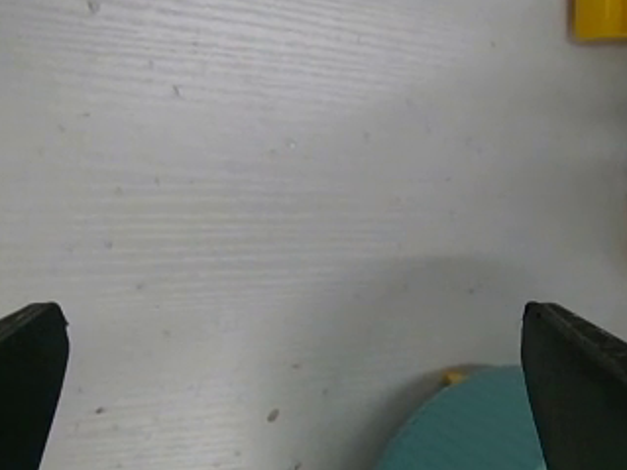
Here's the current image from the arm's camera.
- Distance from camera: which is greater, the spot at pixel (73, 150) or the spot at pixel (354, 122)?
- the spot at pixel (354, 122)
- Distance from camera: which is greater, the spot at pixel (56, 36) or the spot at pixel (232, 463)?
- the spot at pixel (232, 463)
- Distance from camera: which is greater, the spot at pixel (22, 299) or the spot at pixel (16, 364)?
- the spot at pixel (22, 299)
- Give the 3D distance separating the spot at pixel (56, 36) and the spot at pixel (73, 150). (Unit: cm) Roughly is fine. Don't use digits.
- four centimetres
- camera to the spot at pixel (299, 113) distance pls
(Unit: cm) Roughly is fine. Don't use digits.
- thirty-one centimetres
